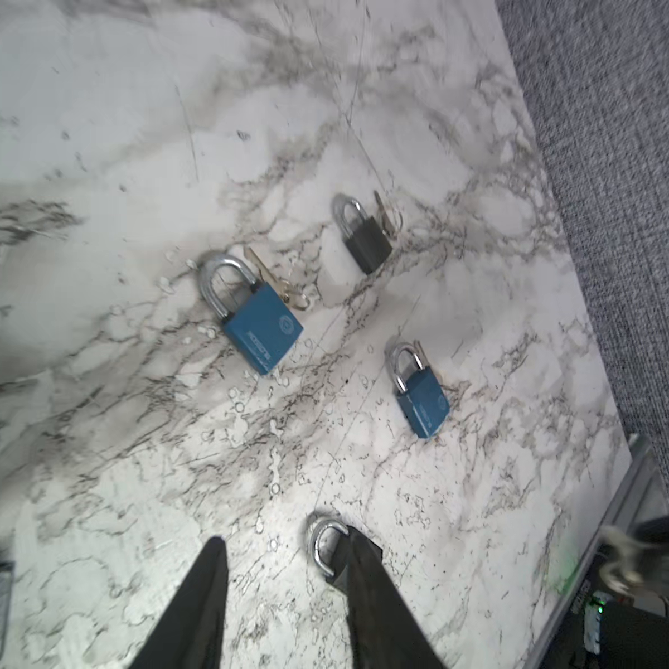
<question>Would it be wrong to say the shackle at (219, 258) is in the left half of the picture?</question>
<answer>no</answer>
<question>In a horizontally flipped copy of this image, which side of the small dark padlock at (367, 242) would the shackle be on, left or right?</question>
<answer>right</answer>
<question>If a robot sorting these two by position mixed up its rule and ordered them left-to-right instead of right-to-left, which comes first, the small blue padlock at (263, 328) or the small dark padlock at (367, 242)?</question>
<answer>the small blue padlock</answer>
